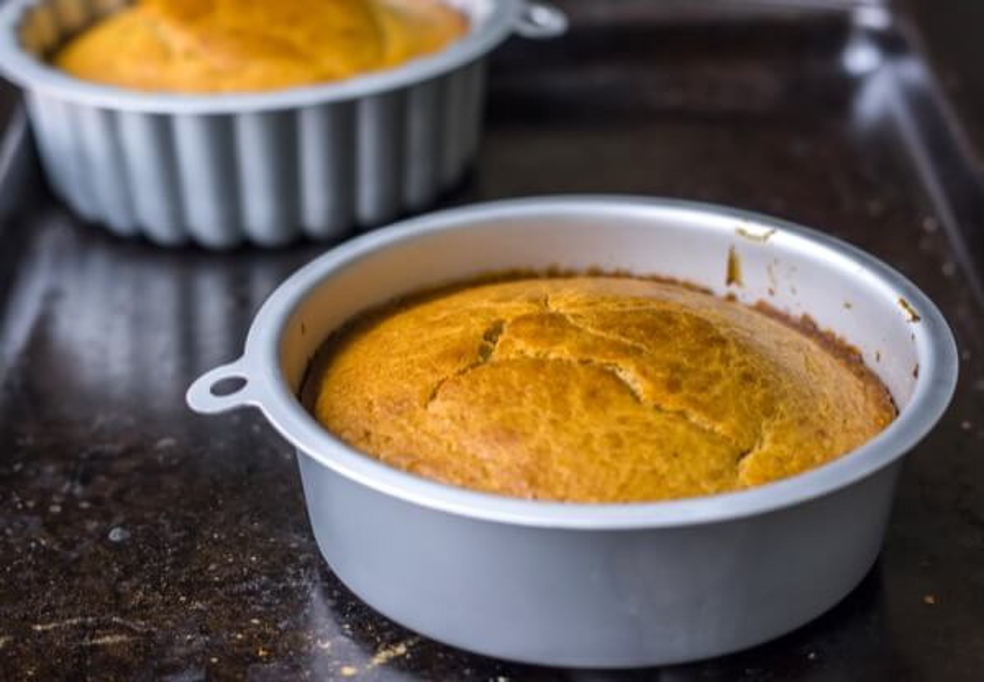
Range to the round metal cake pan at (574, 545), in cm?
About 46.9 centimetres.
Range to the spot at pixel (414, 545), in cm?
About 48.6 centimetres.
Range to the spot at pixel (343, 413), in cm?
About 53.1 centimetres.
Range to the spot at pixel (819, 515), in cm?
About 48.0 centimetres.
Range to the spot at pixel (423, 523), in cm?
About 48.0 centimetres.
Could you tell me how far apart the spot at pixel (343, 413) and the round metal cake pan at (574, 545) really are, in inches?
I get 3.5 inches.
